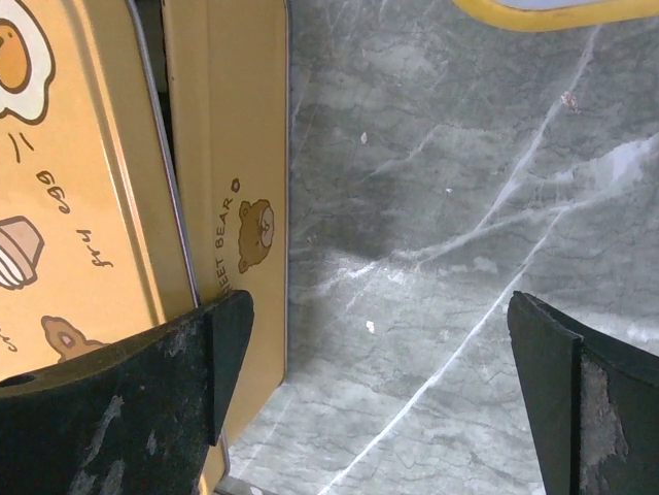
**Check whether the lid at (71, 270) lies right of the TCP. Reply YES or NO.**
NO.

